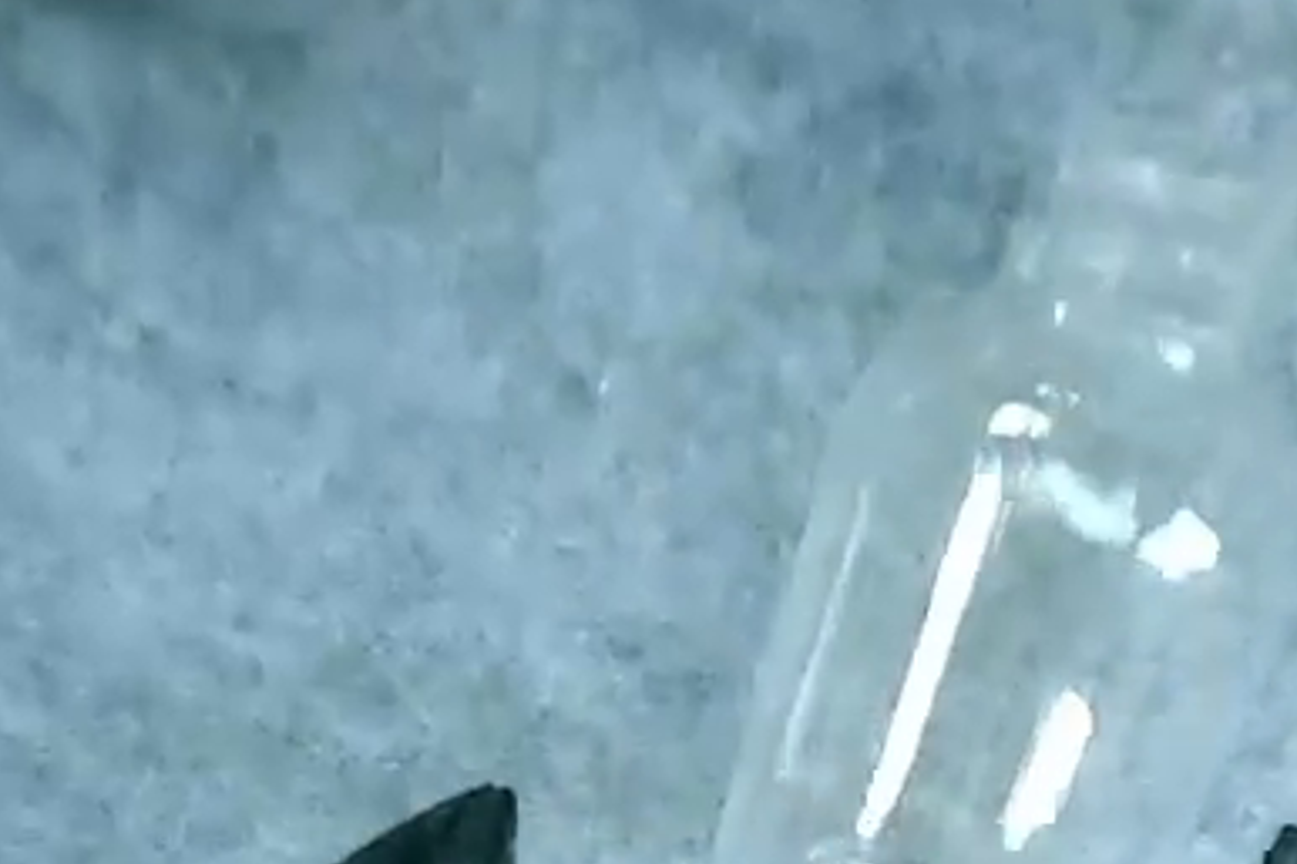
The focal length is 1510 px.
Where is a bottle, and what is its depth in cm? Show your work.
Location: (1046, 579)
Endpoints: (771, 645), (1211, 779)
Size in the image = √((1211 − 771)² + (779 − 645)²) = 460 px
Actual size ≈ 5.1 cm
Depth = focal length × actual size ÷ size in the image = 1510 × 5.1 ÷ 460 = 16.7 cm
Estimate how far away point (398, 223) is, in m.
0.14
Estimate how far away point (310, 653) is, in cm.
16.8
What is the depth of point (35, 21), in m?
0.14
